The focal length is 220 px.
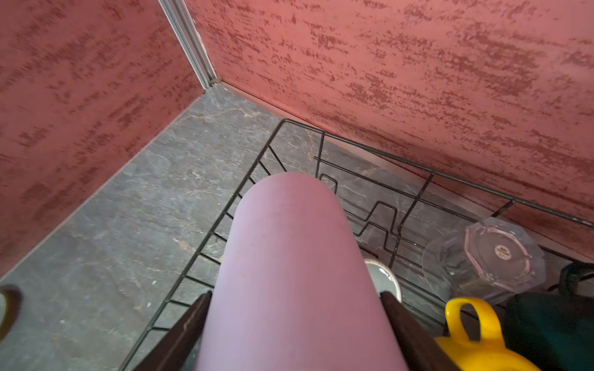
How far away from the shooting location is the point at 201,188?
426mm

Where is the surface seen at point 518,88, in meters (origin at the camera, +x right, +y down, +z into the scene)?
(0.223, -0.092, 0.230)

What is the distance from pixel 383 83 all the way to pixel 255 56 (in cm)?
26.2

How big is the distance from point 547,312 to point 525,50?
0.230 m

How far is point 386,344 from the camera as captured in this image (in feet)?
0.235

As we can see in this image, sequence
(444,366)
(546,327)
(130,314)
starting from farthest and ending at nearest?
(130,314) > (546,327) > (444,366)

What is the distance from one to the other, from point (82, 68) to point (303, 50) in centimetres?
39.8

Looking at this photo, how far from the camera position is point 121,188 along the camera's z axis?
443 mm

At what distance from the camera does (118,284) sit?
1.182 ft

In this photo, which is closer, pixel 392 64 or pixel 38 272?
pixel 392 64

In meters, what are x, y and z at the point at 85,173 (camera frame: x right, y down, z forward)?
(-0.454, -0.025, 0.470)

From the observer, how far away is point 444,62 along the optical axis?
252mm

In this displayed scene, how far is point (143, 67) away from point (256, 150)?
0.302m

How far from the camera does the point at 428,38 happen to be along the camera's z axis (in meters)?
0.244

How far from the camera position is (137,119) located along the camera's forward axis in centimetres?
50.8

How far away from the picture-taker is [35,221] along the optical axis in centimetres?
43.6

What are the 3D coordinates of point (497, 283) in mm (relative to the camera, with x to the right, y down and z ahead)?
(183, 84, 214)

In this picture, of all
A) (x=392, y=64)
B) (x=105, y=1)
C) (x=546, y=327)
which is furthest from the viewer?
(x=105, y=1)

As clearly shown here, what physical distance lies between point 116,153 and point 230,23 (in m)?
0.372

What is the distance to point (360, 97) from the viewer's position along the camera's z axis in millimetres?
358

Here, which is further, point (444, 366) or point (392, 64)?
point (392, 64)

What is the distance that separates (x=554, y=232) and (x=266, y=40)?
51.8cm

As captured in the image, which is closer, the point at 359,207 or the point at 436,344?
the point at 436,344
